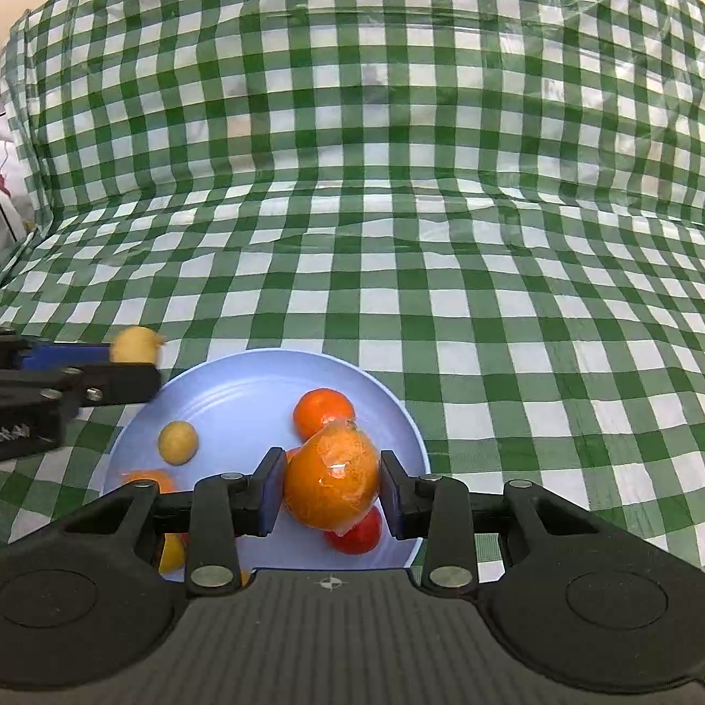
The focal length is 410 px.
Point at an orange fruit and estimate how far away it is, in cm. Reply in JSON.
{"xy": [319, 407], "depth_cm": 24.6}
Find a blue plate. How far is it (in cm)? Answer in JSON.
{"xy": [241, 400], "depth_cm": 28.1}
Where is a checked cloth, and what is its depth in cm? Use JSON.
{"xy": [508, 209], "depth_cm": 41.9}
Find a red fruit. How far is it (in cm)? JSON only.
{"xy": [364, 537], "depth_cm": 19.6}
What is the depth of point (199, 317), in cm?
35.4
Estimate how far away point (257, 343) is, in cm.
32.5
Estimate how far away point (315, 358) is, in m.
0.28
